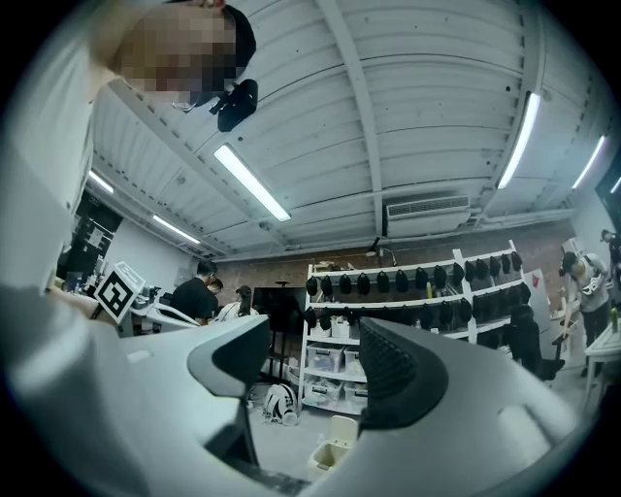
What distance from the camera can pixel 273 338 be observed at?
7.441 ft

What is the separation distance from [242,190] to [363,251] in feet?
7.547

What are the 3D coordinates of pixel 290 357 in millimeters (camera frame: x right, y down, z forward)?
(-405, 1970, 2234)

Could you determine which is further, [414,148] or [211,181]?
[211,181]

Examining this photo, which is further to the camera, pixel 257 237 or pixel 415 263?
pixel 257 237

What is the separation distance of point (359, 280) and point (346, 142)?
61.68 inches

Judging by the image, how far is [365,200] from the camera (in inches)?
82.23

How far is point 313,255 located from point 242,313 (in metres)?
1.769

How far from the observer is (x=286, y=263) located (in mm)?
3188

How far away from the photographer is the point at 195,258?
448.2 cm

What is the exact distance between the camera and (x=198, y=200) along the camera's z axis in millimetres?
2249

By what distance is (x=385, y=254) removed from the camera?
2351mm

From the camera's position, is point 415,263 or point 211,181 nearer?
point 211,181

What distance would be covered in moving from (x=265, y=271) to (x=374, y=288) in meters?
2.385

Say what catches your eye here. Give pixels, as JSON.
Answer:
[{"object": "trash bin", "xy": [334, 442]}]

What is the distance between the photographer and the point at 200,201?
2267mm

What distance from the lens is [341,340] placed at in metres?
1.541

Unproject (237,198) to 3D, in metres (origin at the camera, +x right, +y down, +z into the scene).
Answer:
(-1.218, -0.780, 2.131)
